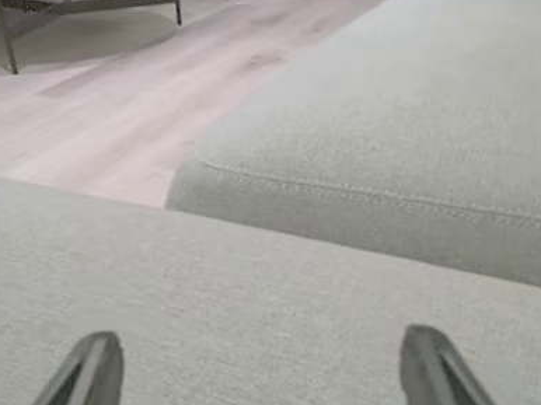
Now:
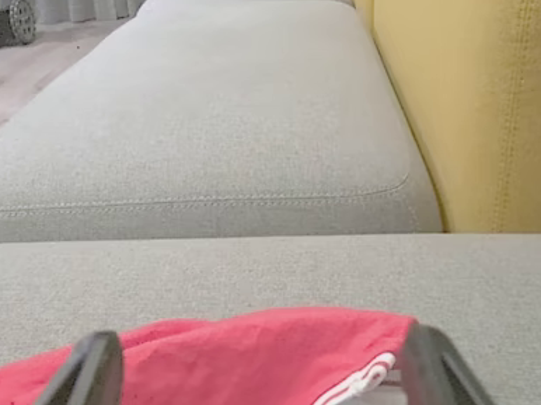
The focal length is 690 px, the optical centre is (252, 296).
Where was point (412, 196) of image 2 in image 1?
out of view
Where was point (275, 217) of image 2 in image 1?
out of view
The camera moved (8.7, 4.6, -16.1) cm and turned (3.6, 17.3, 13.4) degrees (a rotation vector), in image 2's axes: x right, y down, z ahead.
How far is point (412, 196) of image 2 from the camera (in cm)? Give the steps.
Same point in image 1: out of view, so can't triangulate
Depth ≈ 70.6 cm
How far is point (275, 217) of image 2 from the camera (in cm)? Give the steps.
Same point in image 1: out of view, so can't triangulate
Depth ≈ 68.7 cm
